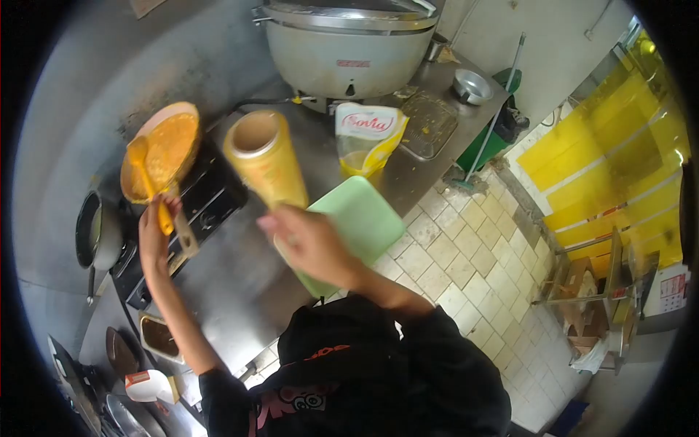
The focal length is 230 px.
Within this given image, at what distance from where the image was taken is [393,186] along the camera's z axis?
2.159ft

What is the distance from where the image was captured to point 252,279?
1.941 ft

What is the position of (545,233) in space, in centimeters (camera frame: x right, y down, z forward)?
(182.5, 19.0, 157.1)

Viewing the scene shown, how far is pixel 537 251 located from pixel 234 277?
2219 mm

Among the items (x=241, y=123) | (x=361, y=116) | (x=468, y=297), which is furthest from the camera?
(x=468, y=297)

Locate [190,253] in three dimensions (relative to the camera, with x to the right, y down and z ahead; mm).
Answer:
(-302, 74, 326)

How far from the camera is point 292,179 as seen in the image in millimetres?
462

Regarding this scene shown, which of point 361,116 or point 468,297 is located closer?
point 361,116

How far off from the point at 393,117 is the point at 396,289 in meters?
0.328

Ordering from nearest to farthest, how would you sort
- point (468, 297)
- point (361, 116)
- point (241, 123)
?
point (241, 123) → point (361, 116) → point (468, 297)

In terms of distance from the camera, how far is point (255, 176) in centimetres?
35.6

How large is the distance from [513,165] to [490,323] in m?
1.482

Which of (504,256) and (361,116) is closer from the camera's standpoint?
(361,116)

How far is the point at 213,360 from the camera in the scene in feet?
0.871

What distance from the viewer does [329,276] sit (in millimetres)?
251

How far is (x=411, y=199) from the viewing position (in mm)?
643

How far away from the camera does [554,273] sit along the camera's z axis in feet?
4.718

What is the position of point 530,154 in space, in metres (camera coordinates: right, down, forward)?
(1.413, -0.480, 1.353)

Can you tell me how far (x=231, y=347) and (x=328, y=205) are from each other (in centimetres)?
51.1

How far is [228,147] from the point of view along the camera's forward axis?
31.0cm

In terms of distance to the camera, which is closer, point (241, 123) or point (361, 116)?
point (241, 123)

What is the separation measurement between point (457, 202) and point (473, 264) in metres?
0.476

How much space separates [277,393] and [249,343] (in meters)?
0.430
